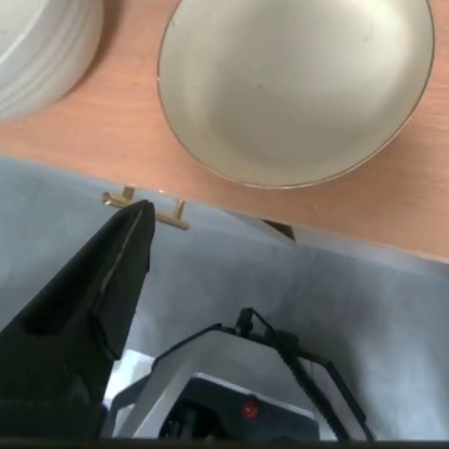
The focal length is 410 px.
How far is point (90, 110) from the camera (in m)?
0.280
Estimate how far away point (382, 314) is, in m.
0.925
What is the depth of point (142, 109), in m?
0.271
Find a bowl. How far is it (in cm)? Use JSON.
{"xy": [294, 75], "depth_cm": 25.2}
